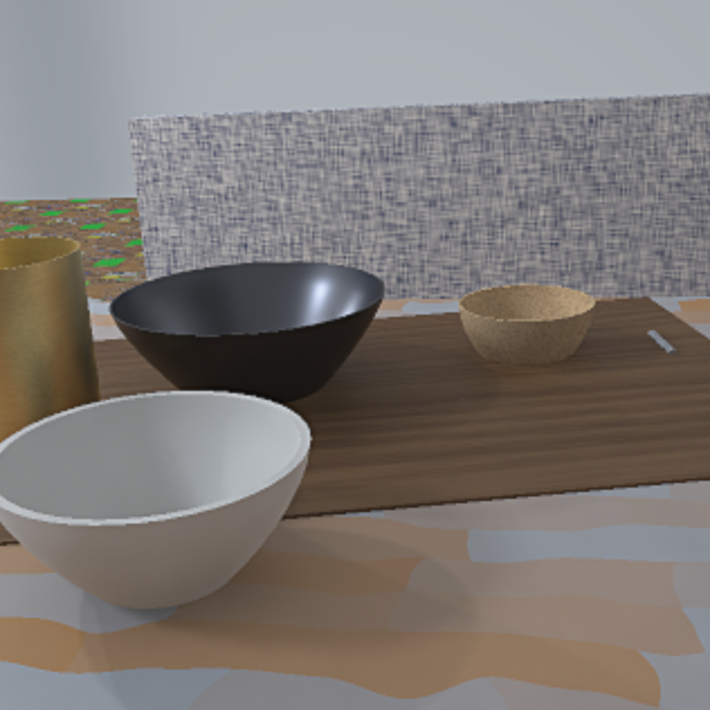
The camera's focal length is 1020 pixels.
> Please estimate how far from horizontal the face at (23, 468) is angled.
about 68 degrees
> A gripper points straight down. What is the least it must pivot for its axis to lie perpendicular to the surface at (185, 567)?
about 57 degrees
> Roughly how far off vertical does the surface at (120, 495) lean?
about 38 degrees
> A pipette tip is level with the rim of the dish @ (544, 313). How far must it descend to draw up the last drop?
about 2.5 cm
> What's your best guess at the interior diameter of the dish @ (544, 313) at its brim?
about 8.4 cm
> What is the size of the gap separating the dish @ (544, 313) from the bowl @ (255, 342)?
about 5.8 cm
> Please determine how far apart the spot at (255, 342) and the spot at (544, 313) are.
about 24.1 cm
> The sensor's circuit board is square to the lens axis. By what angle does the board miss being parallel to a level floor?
about 72 degrees
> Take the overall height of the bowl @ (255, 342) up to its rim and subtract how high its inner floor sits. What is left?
about 5.0 cm
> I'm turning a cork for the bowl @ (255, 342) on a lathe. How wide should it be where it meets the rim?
about 16.4 cm
